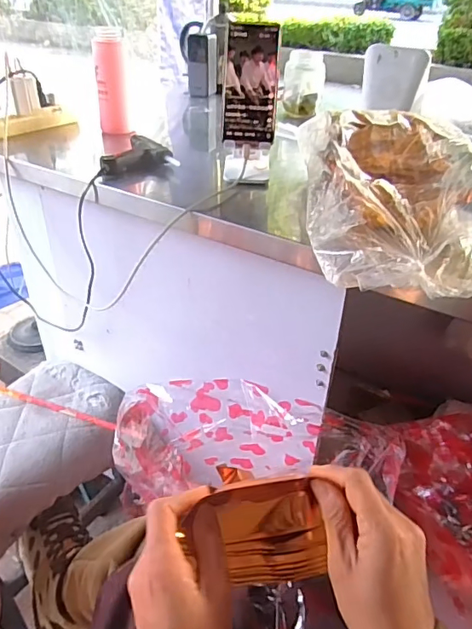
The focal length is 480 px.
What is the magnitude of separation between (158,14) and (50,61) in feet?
1.66

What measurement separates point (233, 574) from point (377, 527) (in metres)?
0.11

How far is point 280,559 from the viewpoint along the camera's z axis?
347 millimetres

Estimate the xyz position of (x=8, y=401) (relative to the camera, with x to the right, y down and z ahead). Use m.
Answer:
(-0.403, 0.153, 0.856)

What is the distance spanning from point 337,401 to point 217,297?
2.435 ft

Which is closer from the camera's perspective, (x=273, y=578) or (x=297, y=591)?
(x=273, y=578)

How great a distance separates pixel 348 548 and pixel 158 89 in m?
1.74

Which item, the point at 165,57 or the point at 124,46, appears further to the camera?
the point at 165,57

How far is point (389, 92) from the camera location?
2.694ft

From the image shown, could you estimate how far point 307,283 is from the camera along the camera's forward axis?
1.897 ft

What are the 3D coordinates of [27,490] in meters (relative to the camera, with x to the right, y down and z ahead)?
(-0.324, 0.274, 0.753)

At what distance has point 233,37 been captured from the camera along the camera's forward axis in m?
0.63

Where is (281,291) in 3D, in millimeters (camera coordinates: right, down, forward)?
(57, -29, 608)

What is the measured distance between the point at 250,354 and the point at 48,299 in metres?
0.43

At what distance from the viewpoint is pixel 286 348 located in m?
0.65

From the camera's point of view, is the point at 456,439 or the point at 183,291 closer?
the point at 183,291

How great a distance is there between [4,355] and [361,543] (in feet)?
3.71

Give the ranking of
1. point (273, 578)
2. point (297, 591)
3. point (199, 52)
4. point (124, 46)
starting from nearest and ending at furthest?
point (273, 578), point (297, 591), point (199, 52), point (124, 46)

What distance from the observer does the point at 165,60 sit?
1710 millimetres

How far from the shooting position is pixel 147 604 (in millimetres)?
309

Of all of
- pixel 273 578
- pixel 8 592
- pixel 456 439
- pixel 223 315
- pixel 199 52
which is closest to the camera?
pixel 273 578

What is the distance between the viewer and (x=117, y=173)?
672mm

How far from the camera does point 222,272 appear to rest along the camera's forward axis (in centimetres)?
64.0
